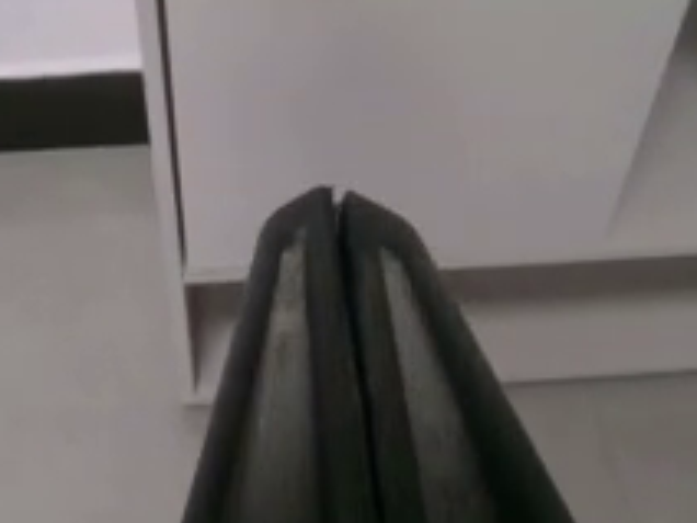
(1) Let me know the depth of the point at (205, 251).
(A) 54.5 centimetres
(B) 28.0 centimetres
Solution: A
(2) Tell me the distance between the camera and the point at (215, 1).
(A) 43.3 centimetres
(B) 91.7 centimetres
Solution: A
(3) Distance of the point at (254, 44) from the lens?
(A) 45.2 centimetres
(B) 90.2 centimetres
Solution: A
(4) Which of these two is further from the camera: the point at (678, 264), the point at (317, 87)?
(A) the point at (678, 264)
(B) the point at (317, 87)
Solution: A
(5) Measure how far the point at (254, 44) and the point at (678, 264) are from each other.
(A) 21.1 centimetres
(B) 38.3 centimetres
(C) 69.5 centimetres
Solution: B
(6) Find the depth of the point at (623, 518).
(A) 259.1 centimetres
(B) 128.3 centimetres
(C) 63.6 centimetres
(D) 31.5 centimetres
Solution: C
